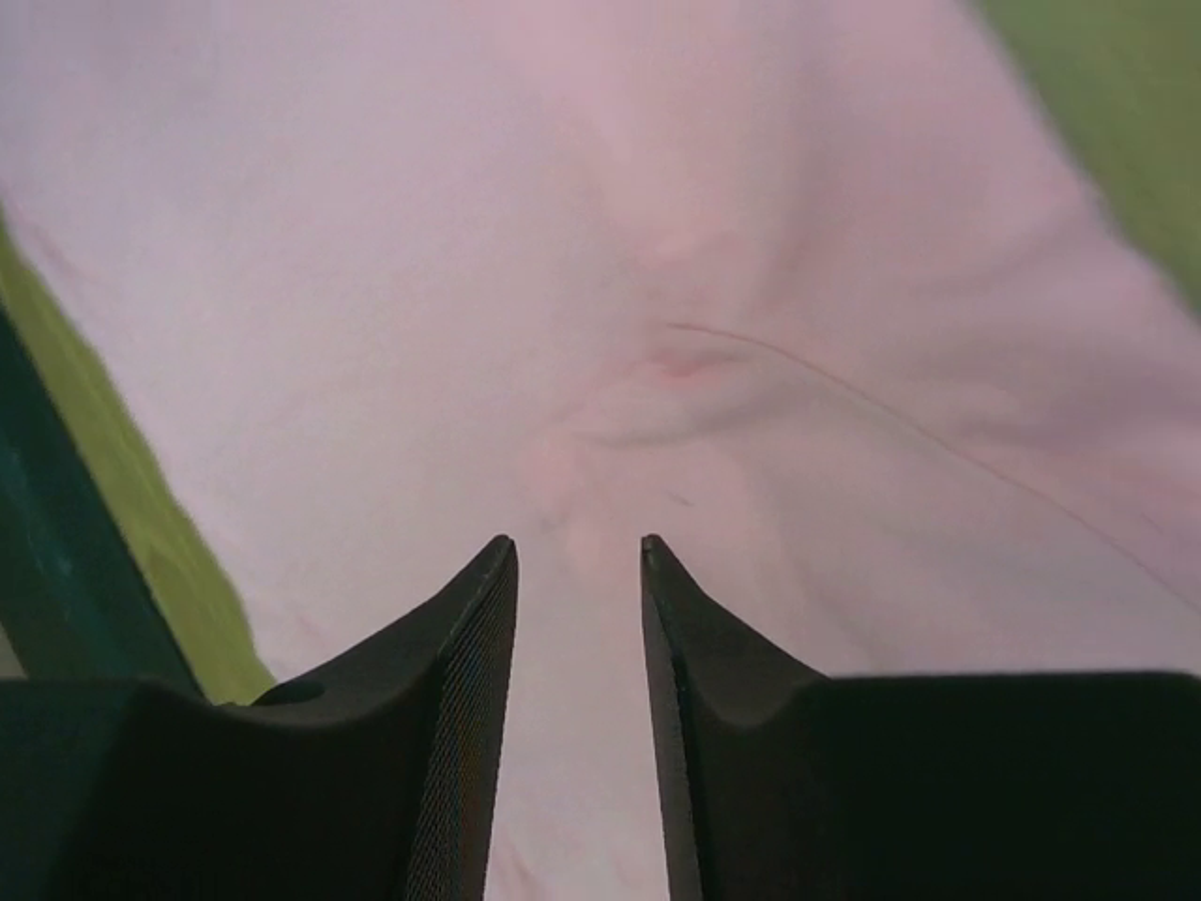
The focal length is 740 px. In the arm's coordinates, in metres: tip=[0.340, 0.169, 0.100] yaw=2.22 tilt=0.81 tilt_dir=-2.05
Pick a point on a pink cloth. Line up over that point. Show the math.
Pink cloth: pixel (757, 282)
Where the gripper would land: (698, 478)
Offset right in the image ≈ 0.017 m
Offset up in the image ≈ 0.057 m
Image right, in the arm's axes = (cos(yaw), sin(yaw)) = (cos(2.22), sin(2.22)) = (-0.605, 0.797)
Image up, in the arm's axes = (-sin(yaw), cos(yaw)) = (-0.797, -0.605)
Move = offset right · image right + offset up · image up = 0.017 · (-0.605, 0.797) + 0.057 · (-0.797, -0.605) = (-0.056, -0.021) m
Target = tip + move = (0.340, 0.169) + (-0.056, -0.021) = (0.284, 0.148) m
Distance to move = √((-0.056)² + (-0.021)²) = 0.060 m
Lined up to begin with (within 0.02 m)? 0.060 ≥ 0.02, so no
